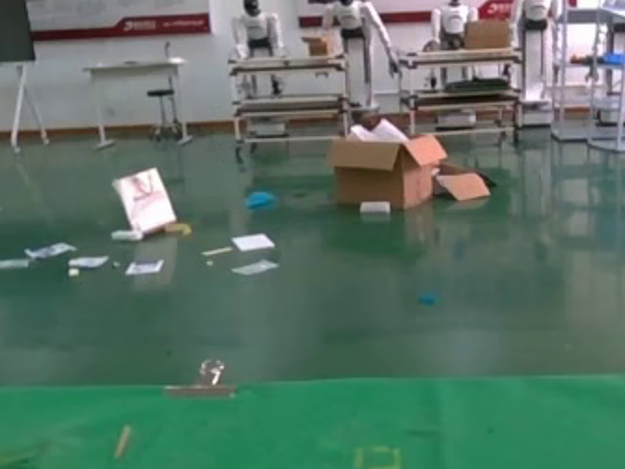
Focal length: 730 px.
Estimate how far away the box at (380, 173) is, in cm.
433.5
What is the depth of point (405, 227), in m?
4.25
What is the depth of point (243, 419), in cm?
70.1
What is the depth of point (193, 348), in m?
2.74
